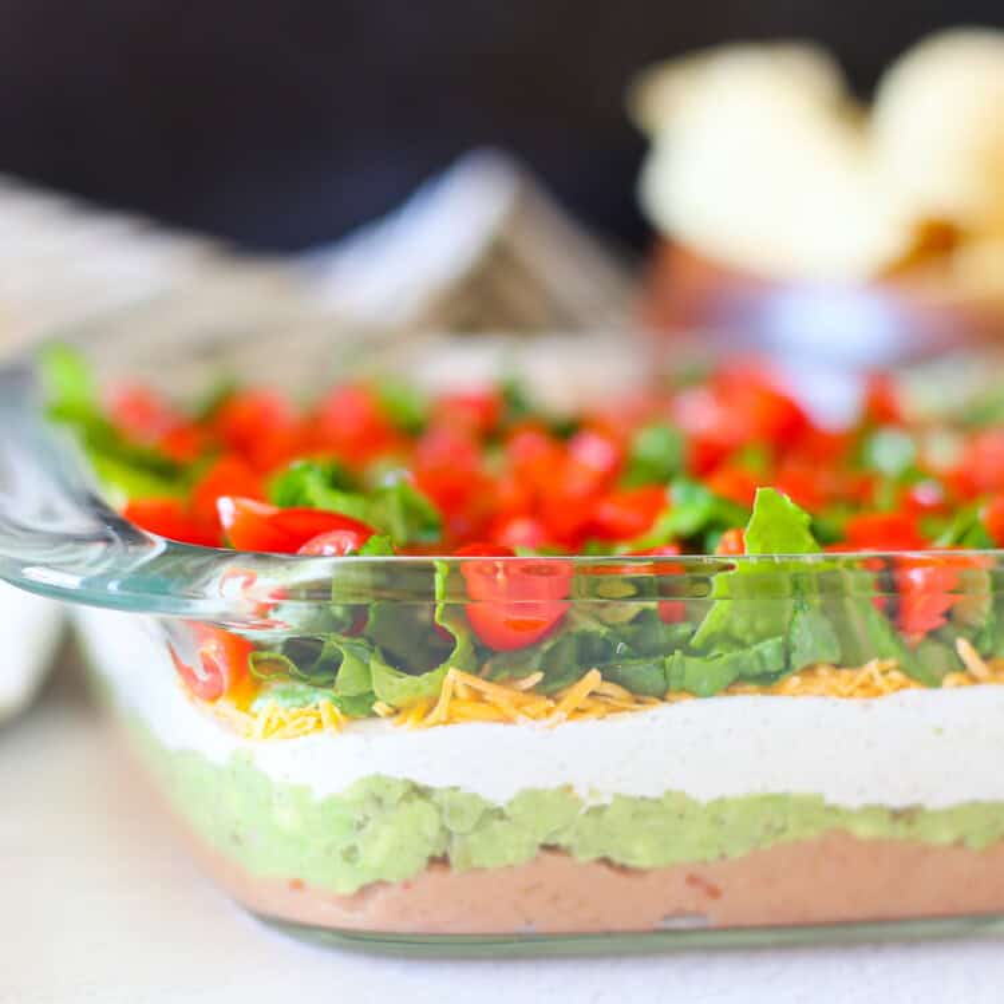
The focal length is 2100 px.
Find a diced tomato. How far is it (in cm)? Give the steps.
Pixel: (280, 525)
Opposite edges: (220, 521), (372, 530)
Apparent span = sqrt((372 - 220)**2 + (530 - 521)**2) = 152 px
True span ~ 2.2 cm
Depth = focal length * true span / apparent span = 2100 * 2.2 / 152 = 30.4 cm
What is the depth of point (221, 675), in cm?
28.6
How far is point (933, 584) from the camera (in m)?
0.279
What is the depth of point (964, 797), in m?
0.293
